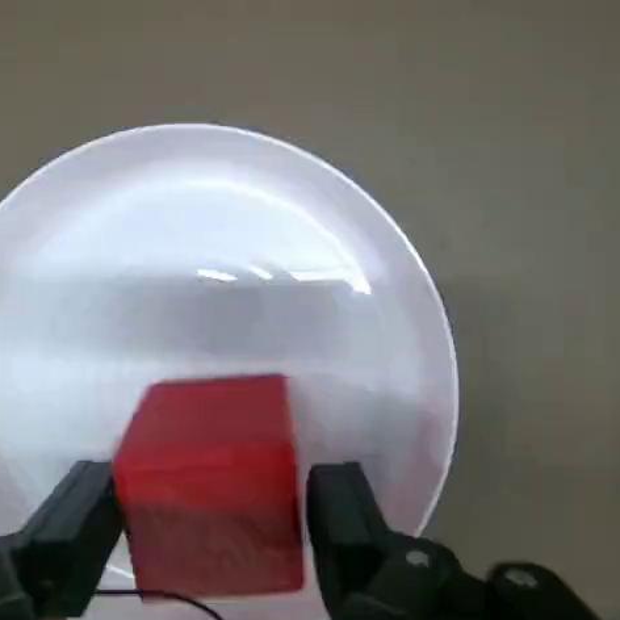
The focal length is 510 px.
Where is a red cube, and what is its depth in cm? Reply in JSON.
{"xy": [205, 469], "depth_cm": 12.8}
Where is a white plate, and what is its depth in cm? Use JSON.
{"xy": [171, 250], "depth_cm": 18.6}
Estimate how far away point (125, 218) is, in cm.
18.6
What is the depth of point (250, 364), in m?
0.18
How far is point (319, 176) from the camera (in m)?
0.17
